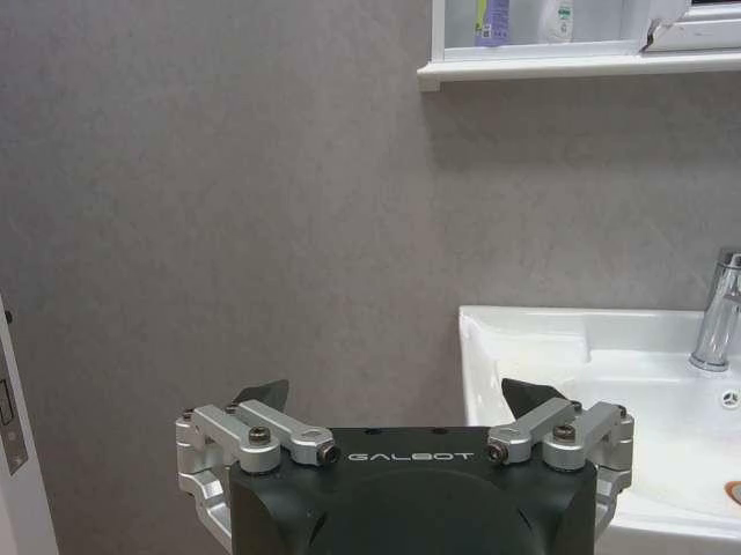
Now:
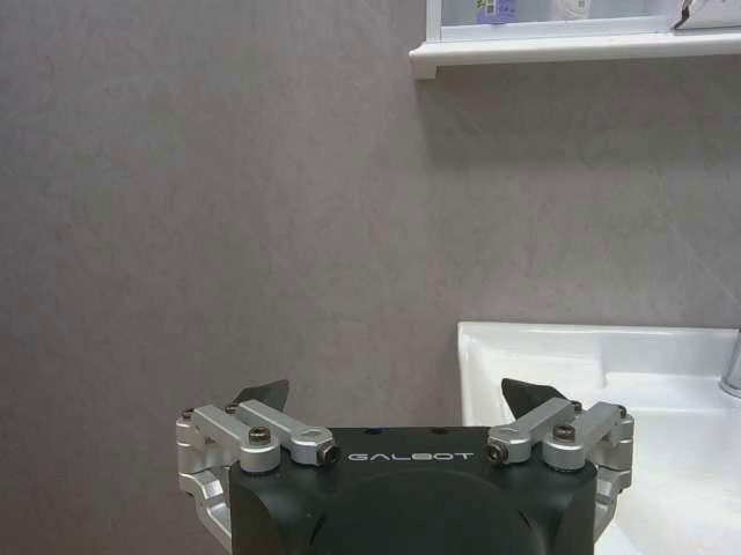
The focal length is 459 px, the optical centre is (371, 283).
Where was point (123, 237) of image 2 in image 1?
[159, 231]
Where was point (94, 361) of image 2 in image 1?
[129, 344]
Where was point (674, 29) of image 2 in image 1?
[641, 52]
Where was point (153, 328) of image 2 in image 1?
[184, 314]
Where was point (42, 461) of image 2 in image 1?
[78, 437]
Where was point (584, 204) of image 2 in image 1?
[570, 200]
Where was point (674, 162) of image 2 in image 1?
[648, 164]
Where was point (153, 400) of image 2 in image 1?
[182, 380]
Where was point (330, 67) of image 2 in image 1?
[347, 81]
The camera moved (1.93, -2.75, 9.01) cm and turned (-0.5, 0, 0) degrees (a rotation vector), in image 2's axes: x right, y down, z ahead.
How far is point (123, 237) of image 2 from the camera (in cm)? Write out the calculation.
Match in image 1: (159, 231)
Lens distortion: small
Without the rotation = (159, 231) rotated by (0.5, 0, 0) degrees = (159, 227)
Parallax in x = 159 - 123 = 36 px
Pixels from centre = 159 - 371 = -212 px
Depth = (focal length · move right - pixels from centre · move ahead) / parallax = (459 · 1.93 - (-212) · 9.01) / 36 = (885.87 - (-1910.12)) / 36 = 2795.99 / 36 = 77.7 cm
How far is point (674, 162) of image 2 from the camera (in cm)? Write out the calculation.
Match in image 1: (648, 164)
Lens distortion: small
Without the rotation = (648, 164) rotated by (0.5, 0, 0) degrees = (649, 160)
Parallax in x = 649 - 674 = -25 px
Pixels from centre = 649 - 371 = 278 px
Depth = (focal length · move right - pixels from centre · move ahead) / parallax = (459 · 1.93 - 278 · 9.01) / (-25) = (885.87 - 2504.78) / (-25) = -1618.91 / (-25) = 64.8 cm
